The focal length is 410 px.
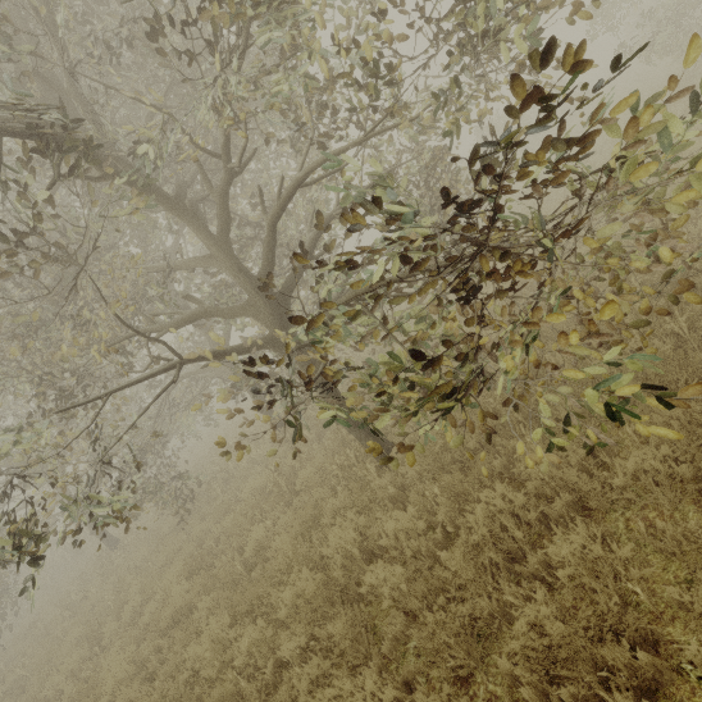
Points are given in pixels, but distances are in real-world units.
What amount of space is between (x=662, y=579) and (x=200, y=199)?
7.81 meters

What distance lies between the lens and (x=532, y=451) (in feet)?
14.2

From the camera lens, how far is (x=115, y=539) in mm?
16270

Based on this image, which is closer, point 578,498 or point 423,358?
point 423,358

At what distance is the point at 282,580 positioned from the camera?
594cm

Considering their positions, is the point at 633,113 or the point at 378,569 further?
the point at 378,569

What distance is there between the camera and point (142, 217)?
4282 millimetres

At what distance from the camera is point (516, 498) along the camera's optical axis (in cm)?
402

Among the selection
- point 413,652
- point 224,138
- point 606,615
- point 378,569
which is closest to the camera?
point 606,615

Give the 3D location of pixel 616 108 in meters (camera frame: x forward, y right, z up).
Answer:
(2.13, 1.35, 1.24)

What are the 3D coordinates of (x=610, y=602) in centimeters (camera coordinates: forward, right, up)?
(299, 184, -179)

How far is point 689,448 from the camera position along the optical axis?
321 centimetres

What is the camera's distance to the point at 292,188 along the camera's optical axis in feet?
17.0

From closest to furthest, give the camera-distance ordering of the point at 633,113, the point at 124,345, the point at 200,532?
the point at 633,113
the point at 124,345
the point at 200,532

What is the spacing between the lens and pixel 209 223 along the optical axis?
10368 millimetres

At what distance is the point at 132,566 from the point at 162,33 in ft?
44.3

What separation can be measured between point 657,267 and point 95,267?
4.68 meters

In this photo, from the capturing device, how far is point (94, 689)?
292 inches

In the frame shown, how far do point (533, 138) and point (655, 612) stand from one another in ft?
88.4

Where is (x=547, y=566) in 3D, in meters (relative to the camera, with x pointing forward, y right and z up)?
(3.79, 1.77, -1.95)

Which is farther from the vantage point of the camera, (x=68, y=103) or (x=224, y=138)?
(x=68, y=103)

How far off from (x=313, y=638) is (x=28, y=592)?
10.2 ft

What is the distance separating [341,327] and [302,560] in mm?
4354
